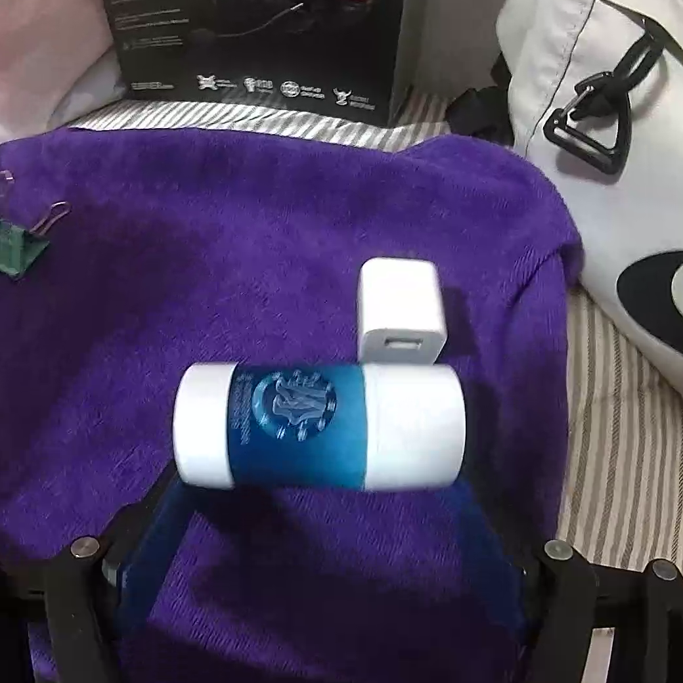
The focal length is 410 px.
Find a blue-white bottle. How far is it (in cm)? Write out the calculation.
Pixel: (381, 428)
Endpoints: (173, 423), (465, 428)
Span in the image = sqrt((465 - 173)**2 + (428 - 423)**2) = 292 px
Physical span ~ 7.5 cm
Depth = focal length * physical span / span in the image = 410 * 7.5 / 292 = 10.5 cm
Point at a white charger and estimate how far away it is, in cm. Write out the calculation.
Pixel: (399, 291)
Endpoints: (358, 310), (443, 310)
Span in the image = 443 - 358 = 85 px
Physical span ~ 2.7 cm
Depth = focal length * physical span / span in the image = 410 * 2.7 / 85 = 13.0 cm
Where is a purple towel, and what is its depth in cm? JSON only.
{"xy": [315, 626], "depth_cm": 10.3}
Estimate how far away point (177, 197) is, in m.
0.176
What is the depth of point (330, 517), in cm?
11.9
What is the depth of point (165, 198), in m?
0.177
